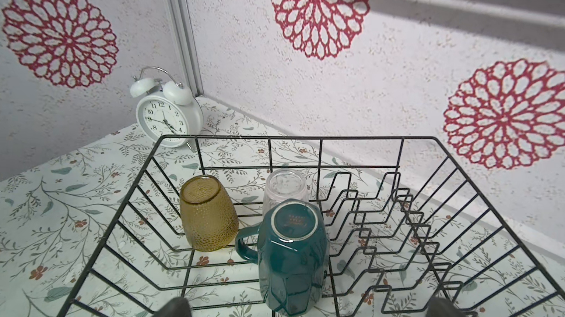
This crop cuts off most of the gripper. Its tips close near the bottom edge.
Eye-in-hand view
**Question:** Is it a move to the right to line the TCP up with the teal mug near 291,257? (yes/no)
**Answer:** no

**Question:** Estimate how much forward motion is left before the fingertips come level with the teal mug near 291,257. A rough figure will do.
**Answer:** 12 cm

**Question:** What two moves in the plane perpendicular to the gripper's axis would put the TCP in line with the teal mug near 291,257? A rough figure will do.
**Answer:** left: 2 cm and down: 9 cm

